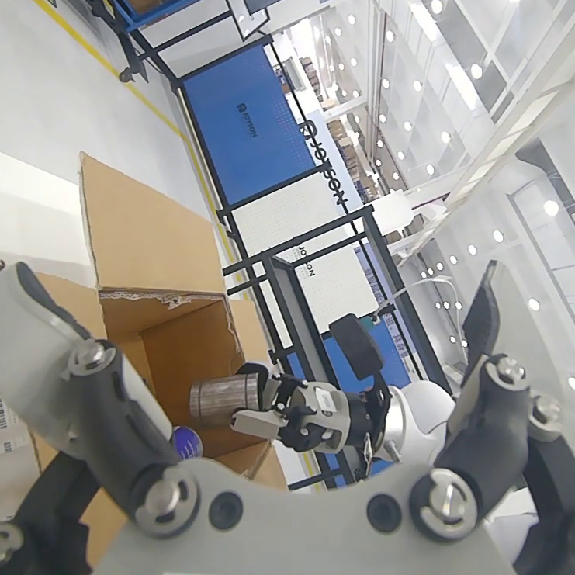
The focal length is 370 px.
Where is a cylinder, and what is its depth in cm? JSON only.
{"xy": [216, 400], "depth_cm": 37.2}
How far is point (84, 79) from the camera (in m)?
2.07
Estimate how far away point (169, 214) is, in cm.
45.8
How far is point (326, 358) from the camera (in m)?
1.40
